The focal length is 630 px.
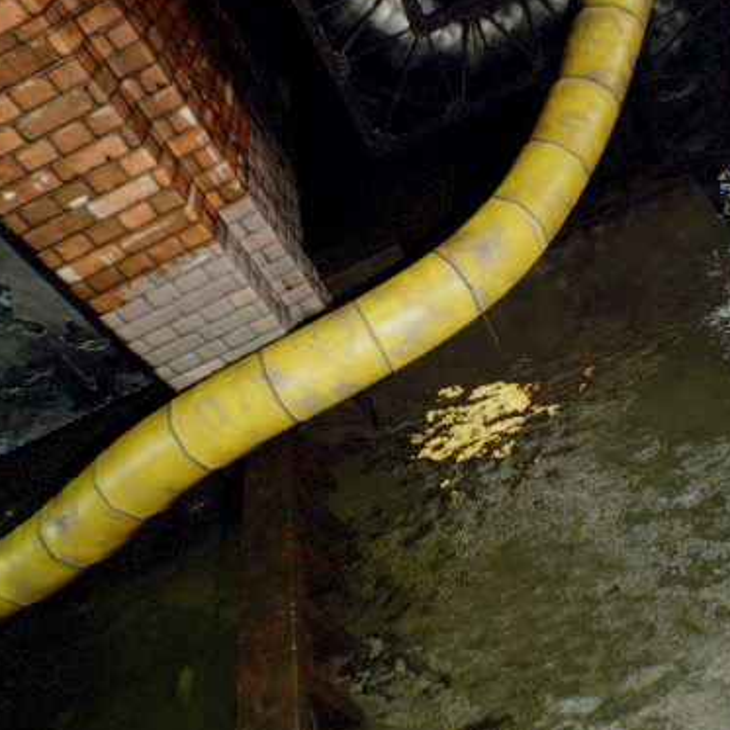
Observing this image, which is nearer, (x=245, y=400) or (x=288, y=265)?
(x=245, y=400)

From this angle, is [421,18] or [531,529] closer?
[531,529]

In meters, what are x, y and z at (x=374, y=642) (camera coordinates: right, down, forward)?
(0.07, 1.30, 3.08)

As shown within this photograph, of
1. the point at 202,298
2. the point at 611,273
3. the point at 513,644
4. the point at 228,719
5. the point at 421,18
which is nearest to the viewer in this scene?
the point at 513,644

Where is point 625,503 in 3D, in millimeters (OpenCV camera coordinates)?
(1271, 665, 2955)

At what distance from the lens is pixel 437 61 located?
4.00 metres

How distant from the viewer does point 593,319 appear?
11.2 ft

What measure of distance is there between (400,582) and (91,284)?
6.62 feet

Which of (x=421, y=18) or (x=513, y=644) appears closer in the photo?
(x=513, y=644)

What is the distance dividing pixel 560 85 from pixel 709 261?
129 cm

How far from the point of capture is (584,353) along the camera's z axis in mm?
3359

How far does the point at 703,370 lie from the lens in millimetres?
2989

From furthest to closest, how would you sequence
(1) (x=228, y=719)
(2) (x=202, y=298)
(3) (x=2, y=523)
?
(3) (x=2, y=523), (1) (x=228, y=719), (2) (x=202, y=298)

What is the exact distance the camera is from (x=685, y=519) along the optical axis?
9.24 ft

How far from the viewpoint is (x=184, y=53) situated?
3.46 m

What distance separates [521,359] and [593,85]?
5.10 ft

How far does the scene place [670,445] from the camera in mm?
2940

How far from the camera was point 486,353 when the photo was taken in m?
3.60

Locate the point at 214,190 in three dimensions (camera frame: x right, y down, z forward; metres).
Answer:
(-0.68, -0.82, 2.97)

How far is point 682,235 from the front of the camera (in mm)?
3387

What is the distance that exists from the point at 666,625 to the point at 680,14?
4022 millimetres

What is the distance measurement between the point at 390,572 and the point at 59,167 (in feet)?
7.77

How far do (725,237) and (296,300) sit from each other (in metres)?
2.43
